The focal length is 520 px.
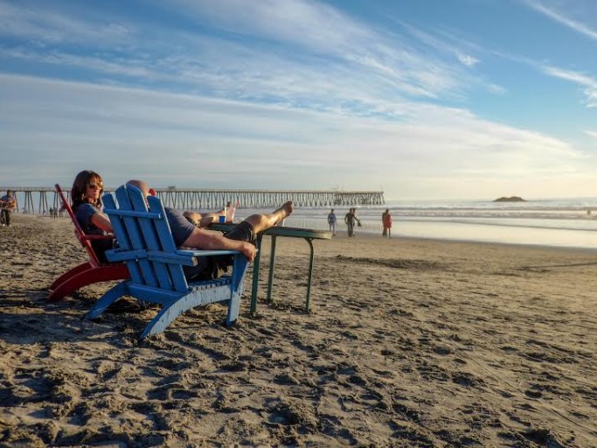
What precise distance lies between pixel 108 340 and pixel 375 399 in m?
1.87

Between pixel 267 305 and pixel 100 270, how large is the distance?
162cm

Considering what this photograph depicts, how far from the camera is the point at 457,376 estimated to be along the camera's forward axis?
3.35 meters

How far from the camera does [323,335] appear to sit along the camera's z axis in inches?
163

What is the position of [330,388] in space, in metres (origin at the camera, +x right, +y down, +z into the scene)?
(0.19, 0.95, 2.98)

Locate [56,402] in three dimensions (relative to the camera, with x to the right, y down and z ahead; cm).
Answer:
(-118, 87, 250)

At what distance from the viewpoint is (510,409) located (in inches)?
113

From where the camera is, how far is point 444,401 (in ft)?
9.61

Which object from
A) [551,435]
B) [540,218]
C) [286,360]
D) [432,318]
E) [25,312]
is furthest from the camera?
[540,218]

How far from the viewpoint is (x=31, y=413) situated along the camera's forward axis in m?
2.36

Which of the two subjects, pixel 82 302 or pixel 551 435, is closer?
pixel 551 435

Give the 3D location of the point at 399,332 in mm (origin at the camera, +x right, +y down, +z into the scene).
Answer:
(851, 922, 4383)

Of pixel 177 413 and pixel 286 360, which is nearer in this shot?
pixel 177 413

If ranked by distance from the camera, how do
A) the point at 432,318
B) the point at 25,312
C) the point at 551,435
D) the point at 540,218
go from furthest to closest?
1. the point at 540,218
2. the point at 432,318
3. the point at 25,312
4. the point at 551,435

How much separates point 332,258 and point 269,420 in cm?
844

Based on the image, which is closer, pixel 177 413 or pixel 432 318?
pixel 177 413

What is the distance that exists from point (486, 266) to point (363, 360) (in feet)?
27.2

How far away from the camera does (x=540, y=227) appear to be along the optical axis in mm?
29454

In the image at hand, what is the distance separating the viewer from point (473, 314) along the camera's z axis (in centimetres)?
543

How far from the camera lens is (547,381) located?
340 centimetres

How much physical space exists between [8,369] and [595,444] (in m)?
3.09

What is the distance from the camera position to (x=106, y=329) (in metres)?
3.81

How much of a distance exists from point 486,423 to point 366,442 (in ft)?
2.38
